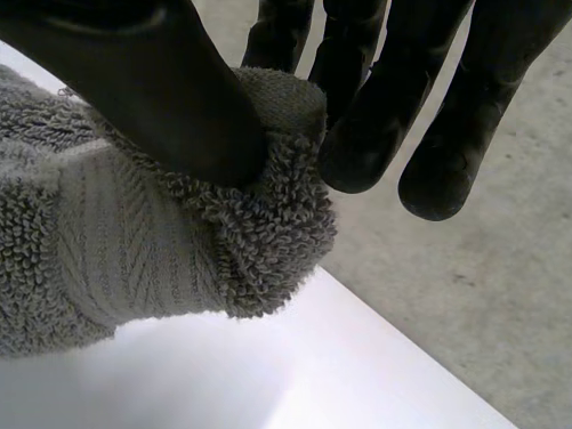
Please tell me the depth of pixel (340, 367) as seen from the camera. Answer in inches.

Pixel (340, 367) sits about 17 inches away.

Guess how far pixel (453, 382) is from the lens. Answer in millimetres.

Somewhere near 571 millimetres.

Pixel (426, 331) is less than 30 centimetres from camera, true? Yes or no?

no

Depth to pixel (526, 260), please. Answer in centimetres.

Maybe 55 centimetres.

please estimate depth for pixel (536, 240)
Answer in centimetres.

That's 55 centimetres.

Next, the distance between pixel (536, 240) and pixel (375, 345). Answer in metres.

~0.24 metres

